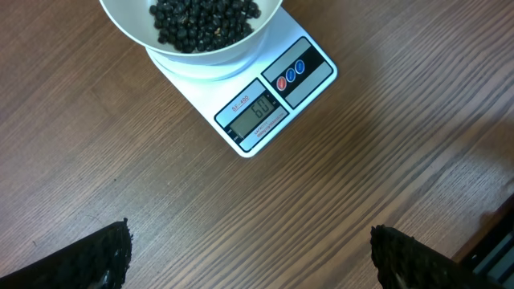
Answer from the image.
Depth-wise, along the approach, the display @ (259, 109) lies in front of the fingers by 21 cm.
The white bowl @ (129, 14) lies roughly 25 cm from the fingertips.
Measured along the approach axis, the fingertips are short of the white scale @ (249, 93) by 22 cm.
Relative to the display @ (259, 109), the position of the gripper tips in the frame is lower.
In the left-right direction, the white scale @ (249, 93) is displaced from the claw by 1 cm left.
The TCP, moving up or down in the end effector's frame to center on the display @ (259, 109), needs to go 2 cm down.
